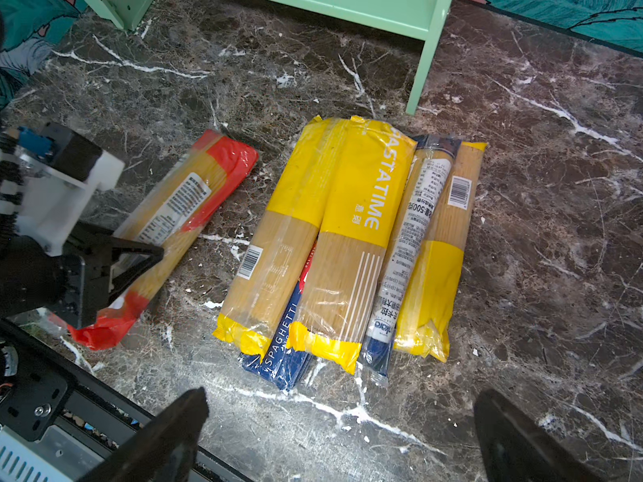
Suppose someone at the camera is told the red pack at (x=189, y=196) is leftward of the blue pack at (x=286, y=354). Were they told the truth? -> yes
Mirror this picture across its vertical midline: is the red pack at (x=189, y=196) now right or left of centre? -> right
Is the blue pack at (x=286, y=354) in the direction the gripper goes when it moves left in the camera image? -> yes
